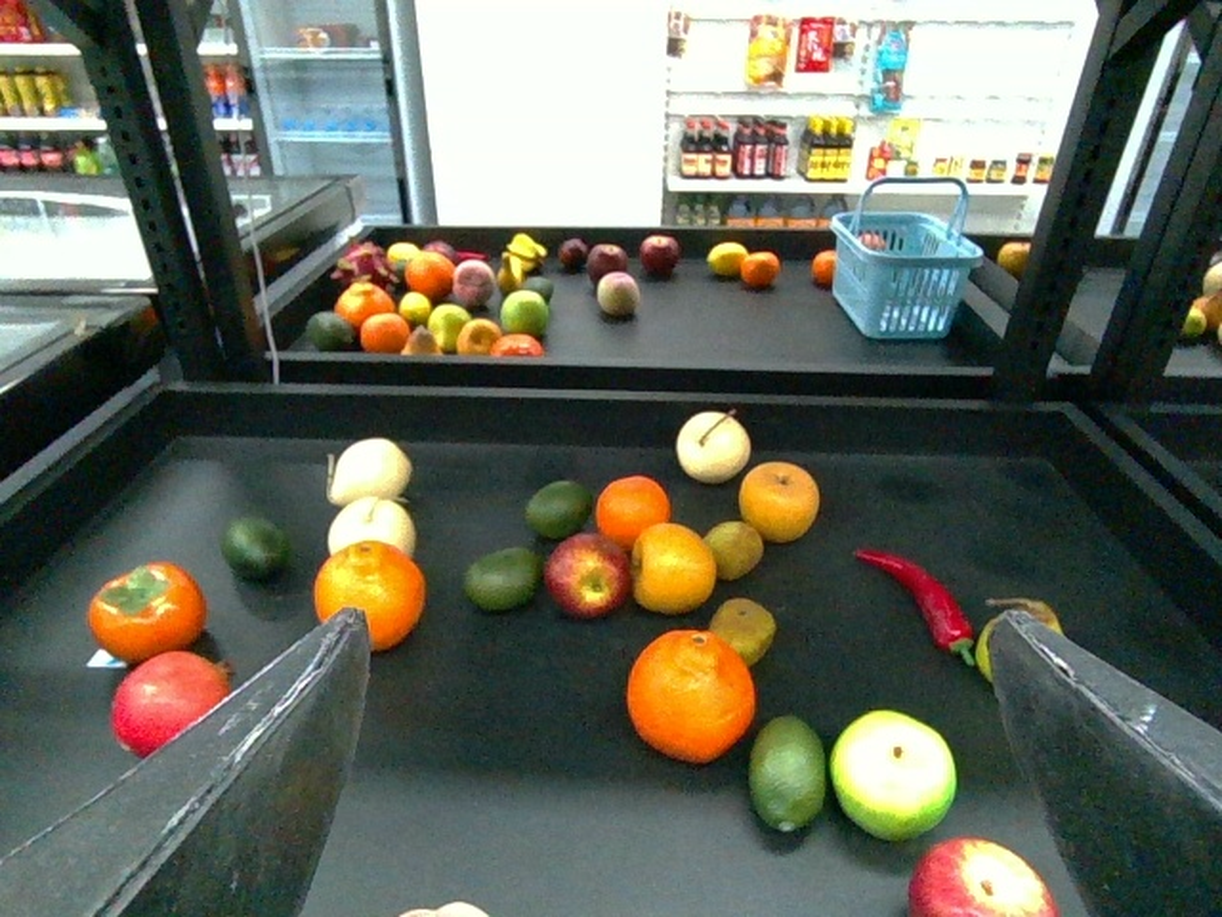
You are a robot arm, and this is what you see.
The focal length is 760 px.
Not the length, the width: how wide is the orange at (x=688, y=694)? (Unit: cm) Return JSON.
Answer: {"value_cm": 9.8}
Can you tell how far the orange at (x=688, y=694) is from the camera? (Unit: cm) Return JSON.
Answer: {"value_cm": 56.3}
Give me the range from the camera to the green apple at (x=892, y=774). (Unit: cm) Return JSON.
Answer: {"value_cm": 52.6}
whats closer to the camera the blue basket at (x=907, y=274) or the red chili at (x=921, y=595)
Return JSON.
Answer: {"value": "red chili"}
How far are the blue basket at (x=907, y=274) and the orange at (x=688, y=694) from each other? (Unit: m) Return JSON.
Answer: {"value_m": 1.000}
